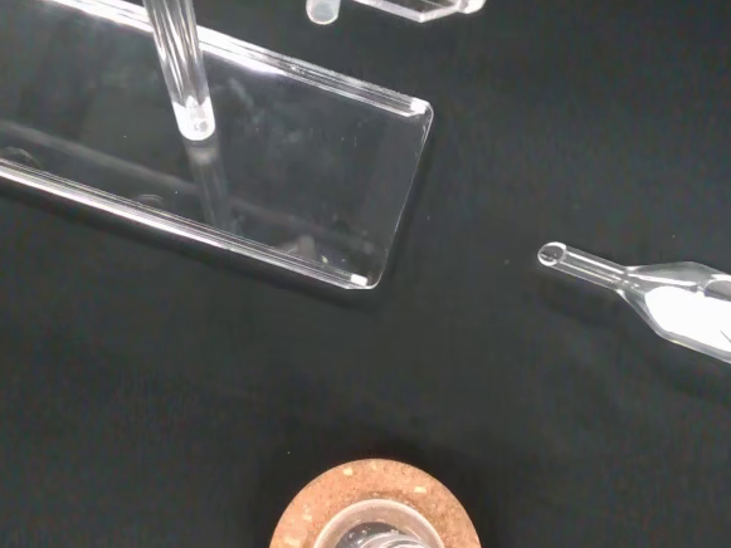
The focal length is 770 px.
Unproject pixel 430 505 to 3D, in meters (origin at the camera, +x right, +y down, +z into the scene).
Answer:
(0.024, 0.086, 0.285)

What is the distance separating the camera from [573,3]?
0.386m

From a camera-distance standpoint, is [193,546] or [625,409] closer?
[193,546]

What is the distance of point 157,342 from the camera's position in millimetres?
317

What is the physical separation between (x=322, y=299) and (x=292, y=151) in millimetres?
71

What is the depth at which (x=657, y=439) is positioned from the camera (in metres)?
0.327

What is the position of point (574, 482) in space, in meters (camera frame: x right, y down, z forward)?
(0.086, 0.086, 0.319)

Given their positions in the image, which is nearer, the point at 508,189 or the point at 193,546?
the point at 193,546

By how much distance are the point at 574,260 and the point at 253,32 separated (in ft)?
0.599

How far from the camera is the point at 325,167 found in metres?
0.346

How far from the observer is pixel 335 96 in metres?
0.357

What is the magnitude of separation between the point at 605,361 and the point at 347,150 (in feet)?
0.483

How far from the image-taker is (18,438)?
301mm

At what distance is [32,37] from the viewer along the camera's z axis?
1.147 feet

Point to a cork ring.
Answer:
[374, 519]

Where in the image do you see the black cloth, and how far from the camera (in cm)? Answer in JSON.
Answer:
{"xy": [558, 446], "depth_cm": 32.2}

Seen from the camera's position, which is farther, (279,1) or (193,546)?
(279,1)

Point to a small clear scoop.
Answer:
(664,306)

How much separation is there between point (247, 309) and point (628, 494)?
17.5cm

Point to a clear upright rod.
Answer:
(175,54)

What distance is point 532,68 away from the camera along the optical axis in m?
0.373
